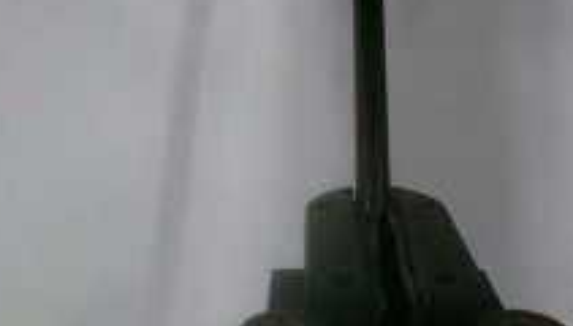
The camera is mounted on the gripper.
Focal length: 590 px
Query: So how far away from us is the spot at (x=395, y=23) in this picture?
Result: Somewhere near 182 mm.
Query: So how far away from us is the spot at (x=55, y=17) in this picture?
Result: Somewhere near 168 mm.
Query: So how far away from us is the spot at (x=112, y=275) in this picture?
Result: Somewhere near 149 mm.
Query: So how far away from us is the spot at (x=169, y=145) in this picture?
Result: Somewhere near 161 mm.
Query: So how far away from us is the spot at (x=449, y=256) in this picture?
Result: Somewhere near 82 mm.
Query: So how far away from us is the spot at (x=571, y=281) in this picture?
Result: Somewhere near 163 mm.
